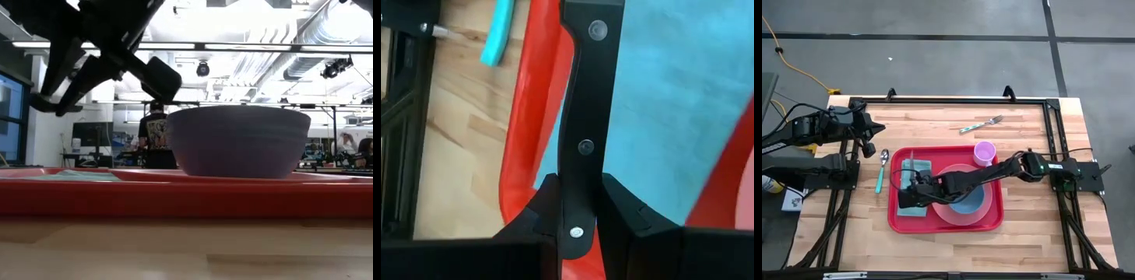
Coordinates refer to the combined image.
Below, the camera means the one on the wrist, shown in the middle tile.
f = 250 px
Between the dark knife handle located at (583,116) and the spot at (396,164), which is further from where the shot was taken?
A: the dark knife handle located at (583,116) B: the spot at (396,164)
B

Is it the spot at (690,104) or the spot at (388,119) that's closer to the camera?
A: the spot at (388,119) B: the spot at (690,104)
B

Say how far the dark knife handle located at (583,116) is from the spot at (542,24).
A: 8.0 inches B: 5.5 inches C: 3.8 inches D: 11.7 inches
B

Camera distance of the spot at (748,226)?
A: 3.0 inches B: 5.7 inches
B

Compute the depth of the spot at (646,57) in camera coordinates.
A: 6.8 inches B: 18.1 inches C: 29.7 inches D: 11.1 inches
A

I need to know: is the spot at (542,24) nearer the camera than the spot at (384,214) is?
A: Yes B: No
A

